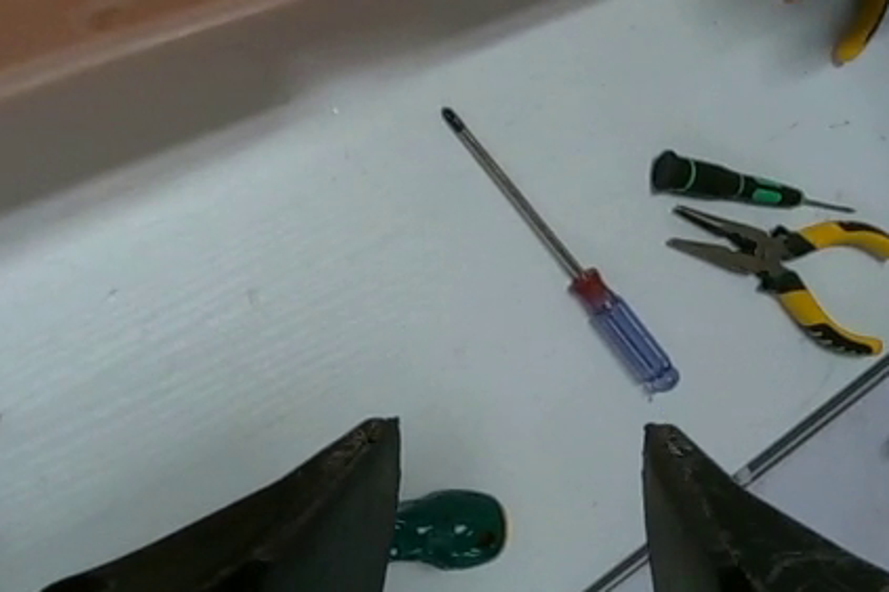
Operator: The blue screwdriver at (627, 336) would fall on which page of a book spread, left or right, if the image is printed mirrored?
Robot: left
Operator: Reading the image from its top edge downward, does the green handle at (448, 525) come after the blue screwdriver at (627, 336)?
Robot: yes
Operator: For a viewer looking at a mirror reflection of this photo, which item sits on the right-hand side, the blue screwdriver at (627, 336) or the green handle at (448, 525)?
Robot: the green handle
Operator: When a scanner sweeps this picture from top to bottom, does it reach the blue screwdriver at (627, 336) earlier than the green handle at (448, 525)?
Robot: yes
